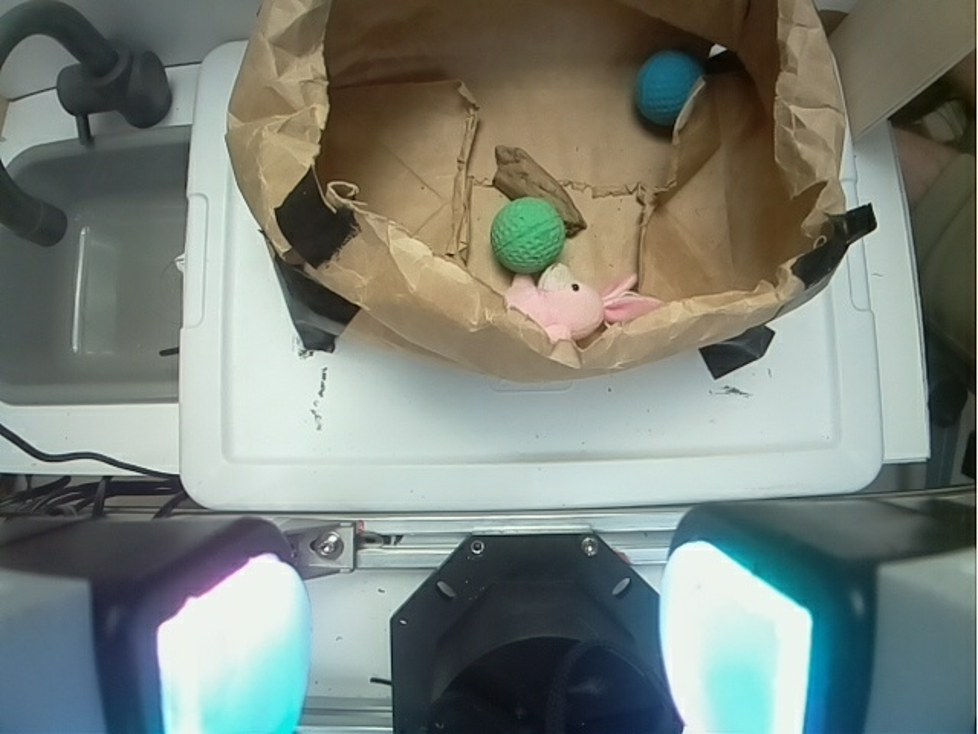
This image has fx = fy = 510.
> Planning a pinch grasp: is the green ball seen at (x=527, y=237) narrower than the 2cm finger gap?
no
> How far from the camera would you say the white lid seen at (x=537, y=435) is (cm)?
Somewhere near 27.8cm.
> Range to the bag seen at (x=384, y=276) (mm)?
The depth is 174mm.
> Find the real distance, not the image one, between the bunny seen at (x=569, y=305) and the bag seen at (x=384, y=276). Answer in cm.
Roughly 11.3cm in a straight line.
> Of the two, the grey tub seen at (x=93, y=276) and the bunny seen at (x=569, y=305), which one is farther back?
I'd go with the grey tub.
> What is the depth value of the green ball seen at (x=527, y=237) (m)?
It's 0.252m away.
